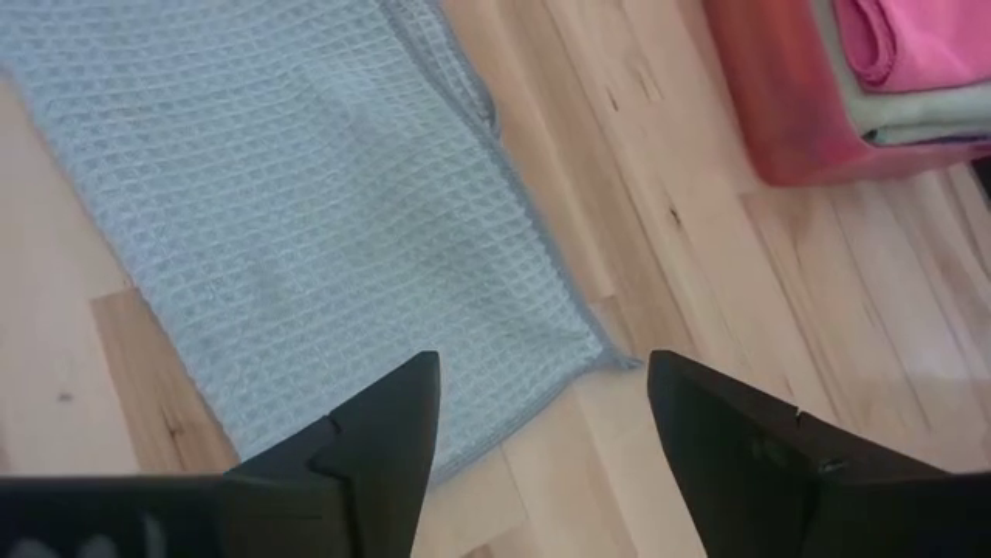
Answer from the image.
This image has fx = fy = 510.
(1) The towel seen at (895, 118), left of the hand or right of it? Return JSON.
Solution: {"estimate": "right"}
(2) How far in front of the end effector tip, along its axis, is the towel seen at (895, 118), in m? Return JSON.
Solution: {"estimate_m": 0.191}
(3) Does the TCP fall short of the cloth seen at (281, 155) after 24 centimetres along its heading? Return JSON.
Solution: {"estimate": false}
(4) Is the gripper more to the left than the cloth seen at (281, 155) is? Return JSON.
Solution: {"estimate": false}
